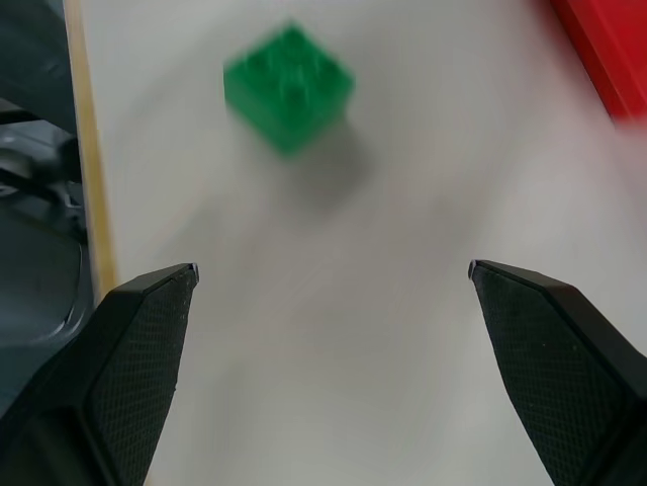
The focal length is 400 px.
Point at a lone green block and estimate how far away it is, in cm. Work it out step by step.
Position in the image: (288, 88)
Edges: (247, 52), (329, 124)
Span in pixels = √((329 - 247)² + (124 - 52)²) = 109 px
Actual span ≈ 4.1 cm
Distance from the camera = focal length · actual span / span in pixels = 400 · 4.1 / 109 = 15.0 cm
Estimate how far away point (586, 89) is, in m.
0.19
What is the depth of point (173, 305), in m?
0.09
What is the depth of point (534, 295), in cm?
7.7
